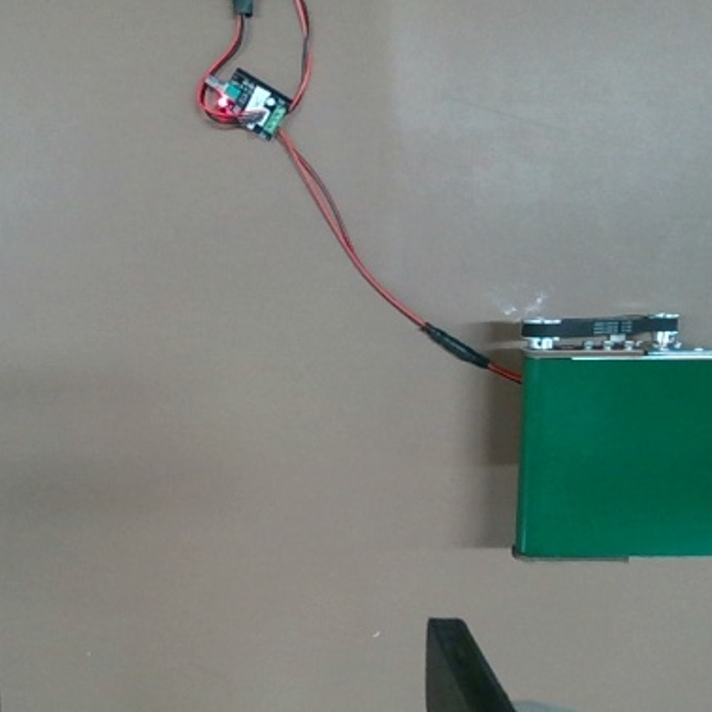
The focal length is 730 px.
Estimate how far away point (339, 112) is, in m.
0.558
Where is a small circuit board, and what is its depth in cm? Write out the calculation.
Pixel: (258, 104)
Edges: (226, 88), (281, 121)
Size in the image = √((281 - 226)² + (121 - 88)²) = 64 px
Actual size ≈ 4.8 cm
Distance from the camera = focal length · actual size / size in the image = 730 · 4.8 / 64 = 54.8 cm
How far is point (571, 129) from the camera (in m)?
0.553
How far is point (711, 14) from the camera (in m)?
0.536
